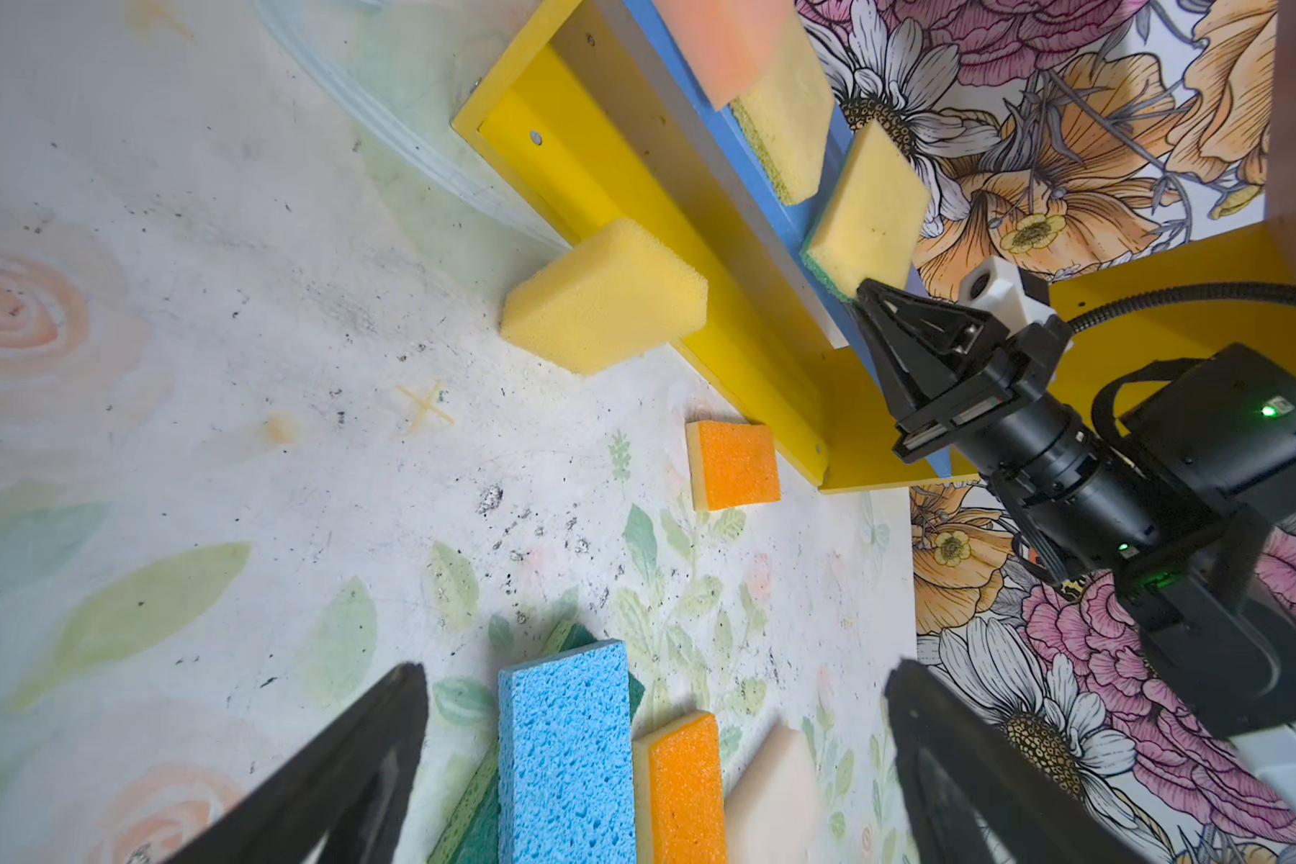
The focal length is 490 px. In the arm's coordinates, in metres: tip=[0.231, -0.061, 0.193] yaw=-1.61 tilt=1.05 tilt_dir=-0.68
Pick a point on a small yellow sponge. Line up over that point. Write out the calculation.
Small yellow sponge: at (617, 298)
Going straight down, the gripper lands at: (351, 633)
Error right in the picture ≈ 0.071 m
Error up in the picture ≈ 0.149 m
Picture right, in the arm's axes = (cos(yaw), sin(yaw)) = (cos(-1.61), sin(-1.61)) = (-0.039, -0.999)
Picture up, in the arm's axes = (-sin(yaw), cos(yaw)) = (0.999, -0.039)
Move = error right * picture right + error up * picture up = 0.071 * (-0.039, -0.999) + 0.149 * (0.999, -0.039) = (0.146, -0.077) m
New position = tip + move = (0.231, -0.061) + (0.146, -0.077) = (0.377, -0.138) m
Length of the move = sqrt(0.146^2 + (-0.077)^2) = 0.165 m
Lined up already (within 0.02 m)? 0.165 >= 0.02, so no
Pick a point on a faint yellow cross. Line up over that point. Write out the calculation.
Faint yellow cross: at (435, 391)
Going straight down, the gripper lands at: (351, 633)
Error right in the picture ≈ 0.022 m
Error up in the picture ≈ 0.112 m
Picture right, in the arm's axes = (cos(yaw), sin(yaw)) = (cos(-1.61), sin(-1.61)) = (-0.039, -0.999)
Picture up, in the arm's axes = (-sin(yaw), cos(yaw)) = (0.999, -0.039)
Move = error right * picture right + error up * picture up = 0.022 * (-0.039, -0.999) + 0.112 * (0.999, -0.039) = (0.111, -0.026) m
New position = tip + move = (0.231, -0.061) + (0.111, -0.026) = (0.342, -0.087) m
Length of the move = sqrt(0.111^2 + (-0.026)^2) = 0.114 m
Lined up already (within 0.02 m)? 0.114 >= 0.02, so no
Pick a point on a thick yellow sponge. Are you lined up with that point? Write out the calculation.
Thick yellow sponge: at (862, 244)
Going straight down, the gripper lands at: (351, 633)
Error right in the picture ≈ 0.206 m
Error up in the picture ≈ 0.209 m
Picture right, in the arm's axes = (cos(yaw), sin(yaw)) = (cos(-1.61), sin(-1.61)) = (-0.039, -0.999)
Picture up, in the arm's axes = (-sin(yaw), cos(yaw)) = (0.999, -0.039)
Move = error right * picture right + error up * picture up = 0.206 * (-0.039, -0.999) + 0.209 * (0.999, -0.039) = (0.201, -0.214) m
New position = tip + move = (0.231, -0.061) + (0.201, -0.214) = (0.432, -0.275) m
Length of the move = sqrt(0.201^2 + (-0.214)^2) = 0.294 m
Lined up (within 0.02 m)? 0.294 >= 0.02, so no
